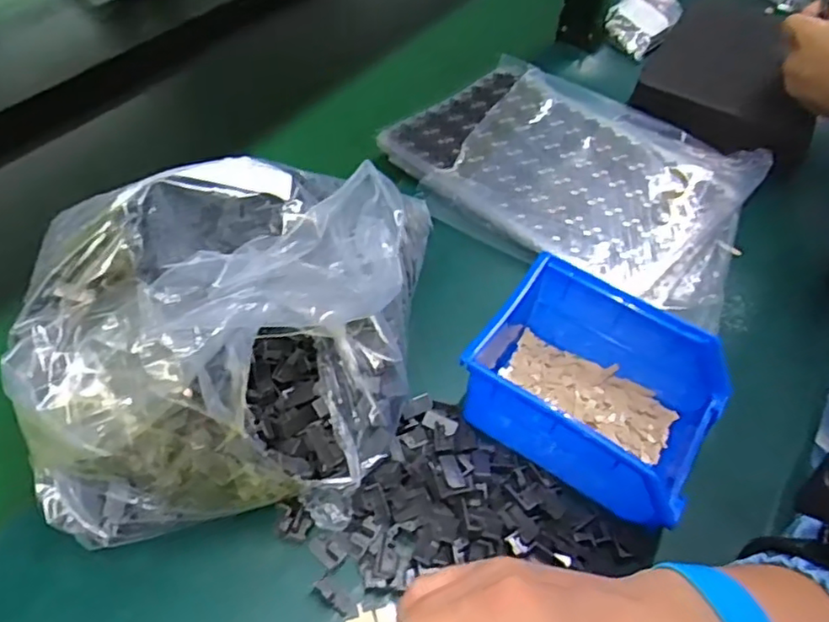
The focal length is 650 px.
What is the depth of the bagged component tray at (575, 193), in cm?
55.6
